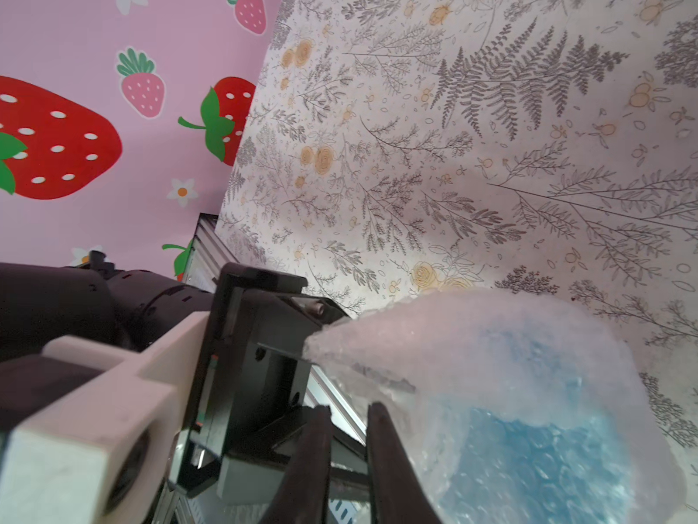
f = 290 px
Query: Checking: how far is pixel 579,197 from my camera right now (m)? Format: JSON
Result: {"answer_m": 0.242}
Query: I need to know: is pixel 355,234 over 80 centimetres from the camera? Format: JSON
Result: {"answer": false}
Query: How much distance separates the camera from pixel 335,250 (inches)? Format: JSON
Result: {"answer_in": 16.3}
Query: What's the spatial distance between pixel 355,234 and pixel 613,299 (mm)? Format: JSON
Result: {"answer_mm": 263}
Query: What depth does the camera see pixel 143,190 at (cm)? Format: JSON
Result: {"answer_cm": 58.2}
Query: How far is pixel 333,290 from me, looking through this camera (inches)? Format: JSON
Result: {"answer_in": 16.2}
